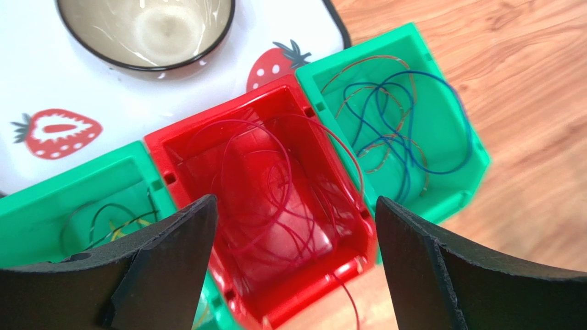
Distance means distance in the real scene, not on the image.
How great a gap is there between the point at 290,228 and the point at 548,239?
1.005 feet

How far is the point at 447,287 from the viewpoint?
0.077m

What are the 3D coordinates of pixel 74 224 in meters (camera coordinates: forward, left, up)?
(0.253, 0.192, -0.049)

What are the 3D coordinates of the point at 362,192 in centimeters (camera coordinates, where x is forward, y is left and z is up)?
(22.4, -4.9, -1.9)

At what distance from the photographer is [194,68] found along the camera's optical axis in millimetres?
293

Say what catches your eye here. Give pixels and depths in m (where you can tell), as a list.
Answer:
- red bin (213,112): 0.216 m
- red cable (282,208)

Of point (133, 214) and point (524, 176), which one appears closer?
point (133, 214)

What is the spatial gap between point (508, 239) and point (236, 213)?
0.305 meters

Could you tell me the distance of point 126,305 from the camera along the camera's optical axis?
7.0 centimetres

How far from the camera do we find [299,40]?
31.9 cm

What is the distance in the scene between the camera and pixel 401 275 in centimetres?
11.1

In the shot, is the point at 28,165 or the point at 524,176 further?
the point at 524,176

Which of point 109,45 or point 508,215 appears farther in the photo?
point 508,215

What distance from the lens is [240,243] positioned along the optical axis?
0.278 metres

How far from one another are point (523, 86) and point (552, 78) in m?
0.050

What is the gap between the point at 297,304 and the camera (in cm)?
24.0

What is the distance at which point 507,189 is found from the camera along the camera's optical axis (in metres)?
0.345

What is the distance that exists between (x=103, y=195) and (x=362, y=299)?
0.258m
